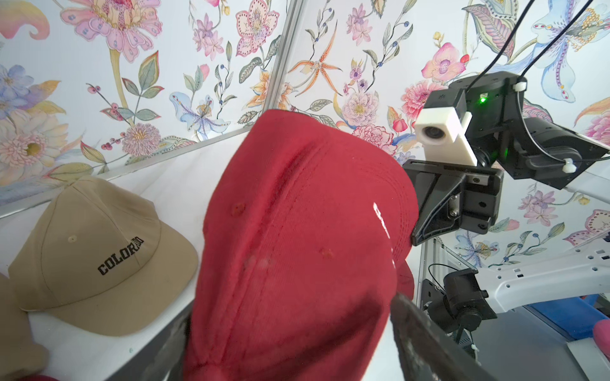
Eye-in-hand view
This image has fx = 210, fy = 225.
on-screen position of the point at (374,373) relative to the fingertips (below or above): Below.
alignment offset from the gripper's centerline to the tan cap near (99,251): Left 279 millimeters and down 121 millimeters.
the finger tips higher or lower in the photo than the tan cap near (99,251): Lower.
